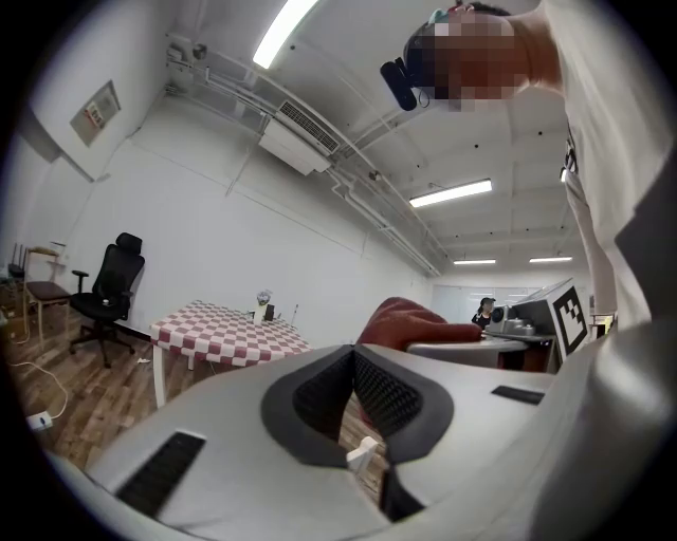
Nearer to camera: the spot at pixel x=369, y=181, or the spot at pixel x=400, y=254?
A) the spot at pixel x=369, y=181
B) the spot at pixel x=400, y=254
A

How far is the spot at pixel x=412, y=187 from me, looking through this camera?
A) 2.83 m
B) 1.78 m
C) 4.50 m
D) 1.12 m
A

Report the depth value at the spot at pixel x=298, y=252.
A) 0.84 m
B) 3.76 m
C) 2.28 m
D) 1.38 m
C

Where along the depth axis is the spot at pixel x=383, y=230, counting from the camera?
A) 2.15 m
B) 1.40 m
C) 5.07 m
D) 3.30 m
D

